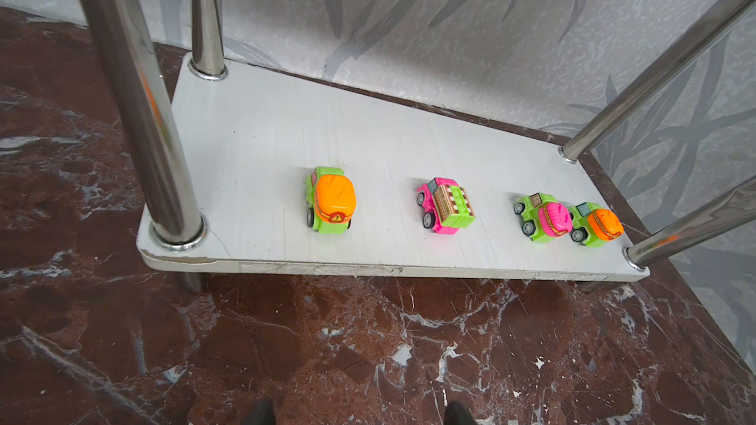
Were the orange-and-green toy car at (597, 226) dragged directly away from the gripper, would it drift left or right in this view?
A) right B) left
A) right
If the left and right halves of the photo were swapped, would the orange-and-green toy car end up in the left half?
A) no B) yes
B) yes
